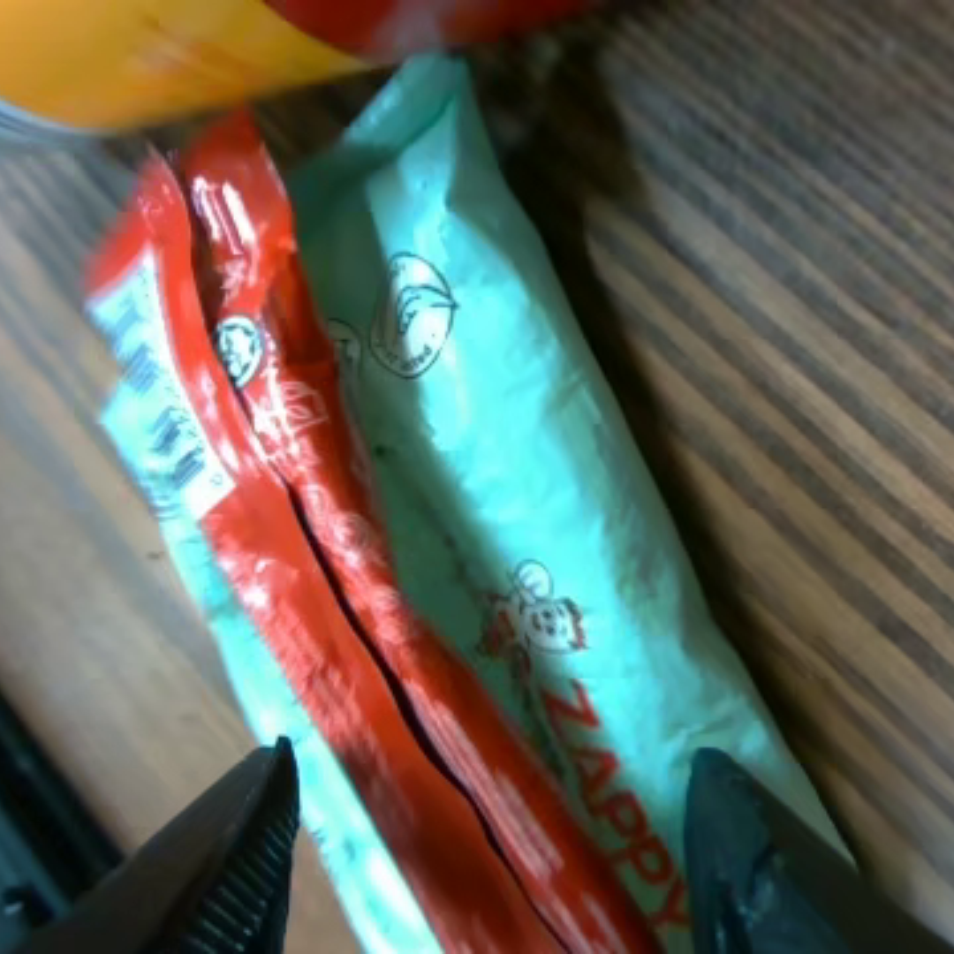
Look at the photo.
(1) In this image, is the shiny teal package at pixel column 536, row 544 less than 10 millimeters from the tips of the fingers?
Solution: no
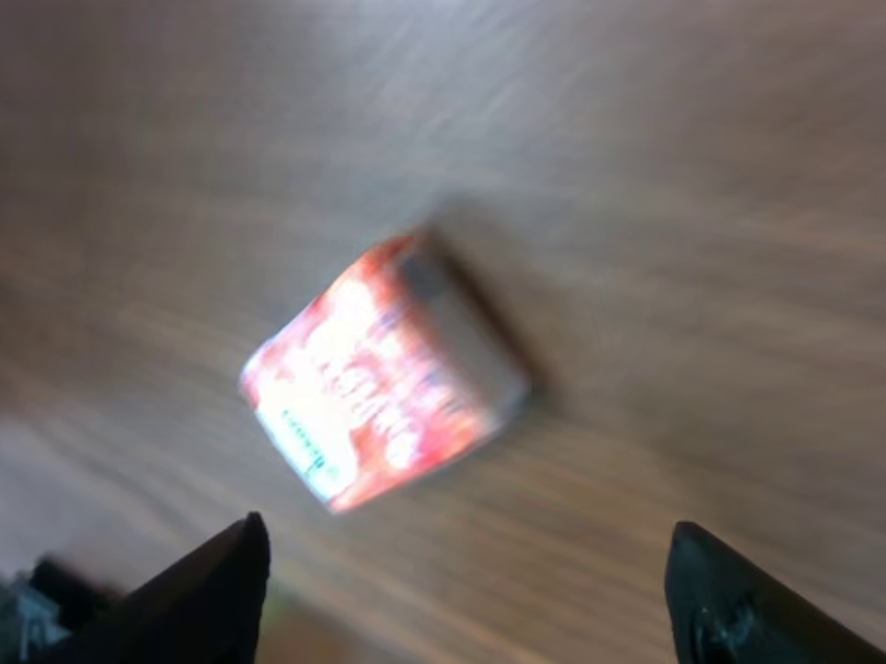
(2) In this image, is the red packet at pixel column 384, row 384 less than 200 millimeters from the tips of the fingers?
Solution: yes
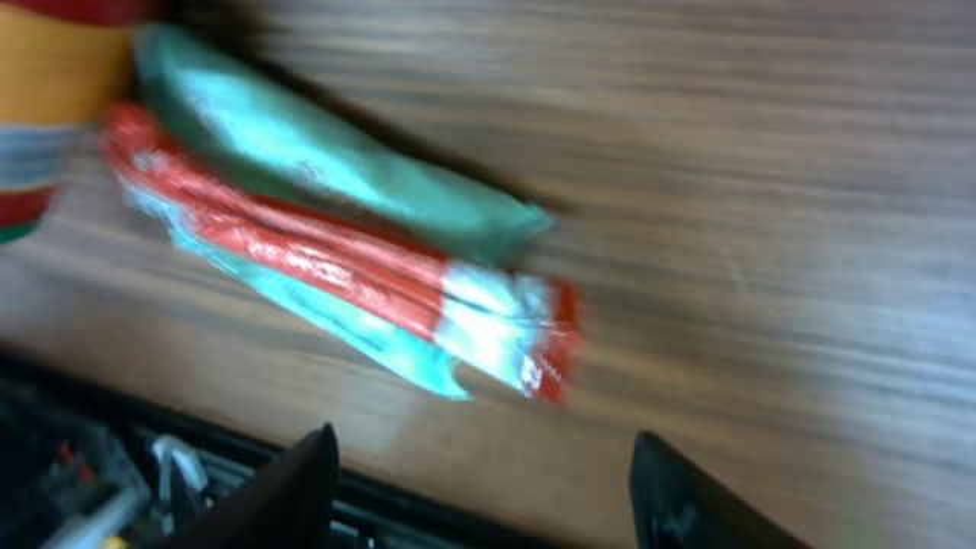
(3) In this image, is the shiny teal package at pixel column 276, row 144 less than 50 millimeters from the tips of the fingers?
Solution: no
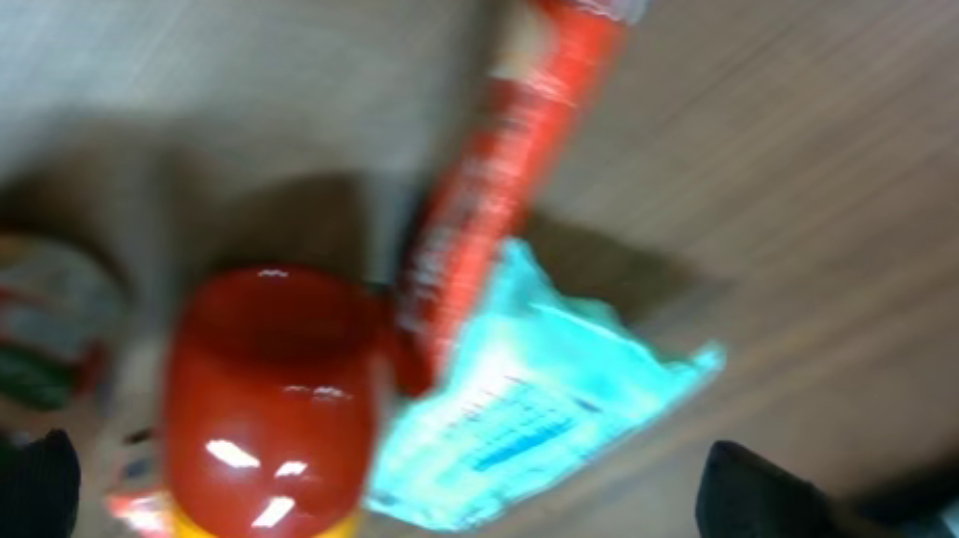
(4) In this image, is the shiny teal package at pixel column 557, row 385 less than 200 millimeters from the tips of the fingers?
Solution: yes
